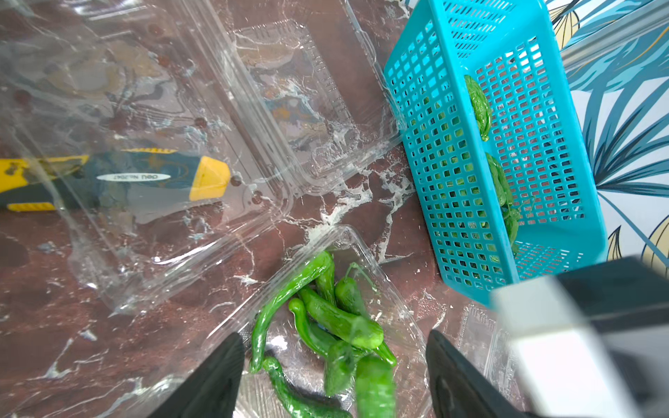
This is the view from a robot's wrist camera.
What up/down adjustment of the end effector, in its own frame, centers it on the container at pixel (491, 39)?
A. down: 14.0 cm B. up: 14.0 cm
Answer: B
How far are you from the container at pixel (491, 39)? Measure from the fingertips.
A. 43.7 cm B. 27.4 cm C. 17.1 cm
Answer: A
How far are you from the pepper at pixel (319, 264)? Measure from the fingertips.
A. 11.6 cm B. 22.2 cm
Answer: A
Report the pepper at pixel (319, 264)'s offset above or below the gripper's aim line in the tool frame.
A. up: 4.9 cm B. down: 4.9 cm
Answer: B
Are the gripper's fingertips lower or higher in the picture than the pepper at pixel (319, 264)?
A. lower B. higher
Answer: A
